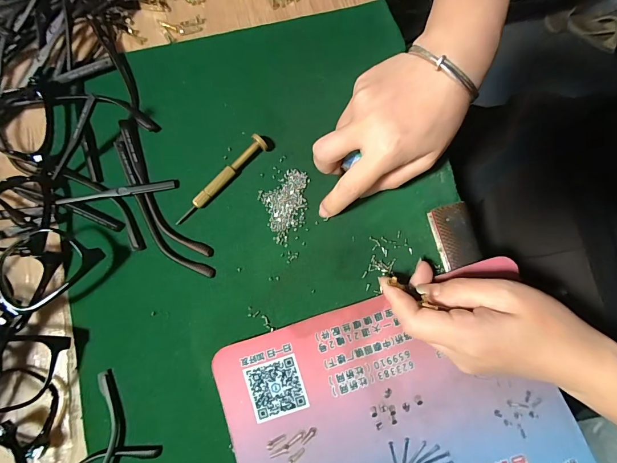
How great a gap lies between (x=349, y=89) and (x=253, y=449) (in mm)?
292

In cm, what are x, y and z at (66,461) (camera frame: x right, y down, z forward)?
(-16.9, 16.0, 23.2)

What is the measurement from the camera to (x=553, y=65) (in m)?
1.28

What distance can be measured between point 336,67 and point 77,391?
33.0 cm

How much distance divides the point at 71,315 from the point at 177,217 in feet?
0.35

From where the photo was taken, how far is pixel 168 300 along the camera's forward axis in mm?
255

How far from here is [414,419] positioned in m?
0.24

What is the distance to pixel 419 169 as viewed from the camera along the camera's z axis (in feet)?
0.79

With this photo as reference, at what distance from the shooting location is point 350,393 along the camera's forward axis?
0.24 m

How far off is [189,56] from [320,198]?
0.17 m

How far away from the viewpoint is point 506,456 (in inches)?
9.24

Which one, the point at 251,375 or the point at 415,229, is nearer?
the point at 251,375

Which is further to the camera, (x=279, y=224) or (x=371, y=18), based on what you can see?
(x=371, y=18)

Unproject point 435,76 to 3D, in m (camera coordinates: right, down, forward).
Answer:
(0.080, -0.097, 0.209)

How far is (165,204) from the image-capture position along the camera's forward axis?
0.27 m

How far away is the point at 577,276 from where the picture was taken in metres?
0.29

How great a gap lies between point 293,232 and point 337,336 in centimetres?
8.6

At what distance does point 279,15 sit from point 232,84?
0.08 metres

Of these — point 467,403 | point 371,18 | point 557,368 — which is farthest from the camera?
point 371,18

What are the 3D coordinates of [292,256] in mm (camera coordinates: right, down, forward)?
(-12, 20, 262)

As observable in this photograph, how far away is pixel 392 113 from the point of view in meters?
0.21

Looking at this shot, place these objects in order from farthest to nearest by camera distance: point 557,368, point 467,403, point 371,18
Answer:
point 371,18, point 467,403, point 557,368

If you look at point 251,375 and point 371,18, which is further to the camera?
point 371,18
